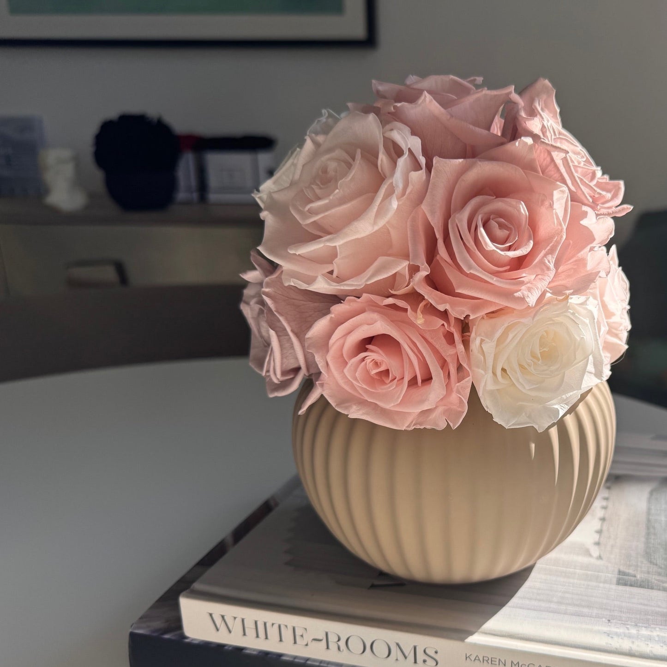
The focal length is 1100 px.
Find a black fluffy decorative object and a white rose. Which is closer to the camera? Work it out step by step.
Black fluffy decorative object: pixel (138, 161), depth ≈ 174.9 cm
White rose: pixel (536, 360), depth ≈ 53.8 cm
Depths: 53.8 < 174.9
Closer to the camera: white rose
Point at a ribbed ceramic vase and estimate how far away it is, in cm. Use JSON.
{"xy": [455, 486], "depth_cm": 57.2}
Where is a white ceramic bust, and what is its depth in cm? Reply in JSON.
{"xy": [61, 179], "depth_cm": 186.3}
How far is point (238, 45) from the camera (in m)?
1.925
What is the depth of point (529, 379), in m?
0.536
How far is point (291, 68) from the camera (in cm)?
193.6
